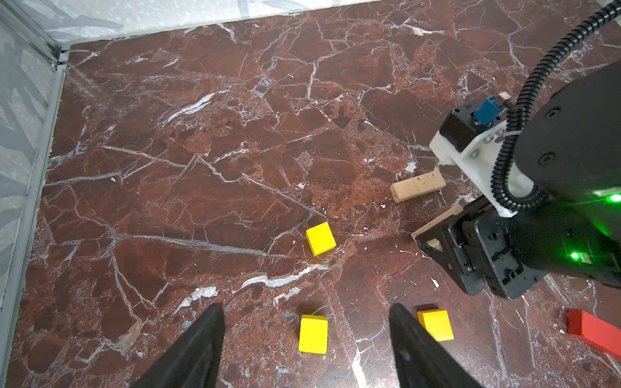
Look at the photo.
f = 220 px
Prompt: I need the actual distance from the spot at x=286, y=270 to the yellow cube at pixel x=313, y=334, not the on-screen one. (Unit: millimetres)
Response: around 78 millimetres

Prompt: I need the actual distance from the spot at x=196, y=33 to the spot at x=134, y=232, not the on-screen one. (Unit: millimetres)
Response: around 373 millimetres

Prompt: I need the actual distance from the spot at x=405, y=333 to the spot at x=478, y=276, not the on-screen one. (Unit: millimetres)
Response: around 169 millimetres

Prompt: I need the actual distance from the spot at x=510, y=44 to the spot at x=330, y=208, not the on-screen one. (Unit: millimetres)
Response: around 495 millimetres

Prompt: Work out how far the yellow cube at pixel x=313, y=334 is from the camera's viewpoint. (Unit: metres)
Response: around 0.239 metres

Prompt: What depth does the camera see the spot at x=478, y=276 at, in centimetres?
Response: around 19.7 centimetres

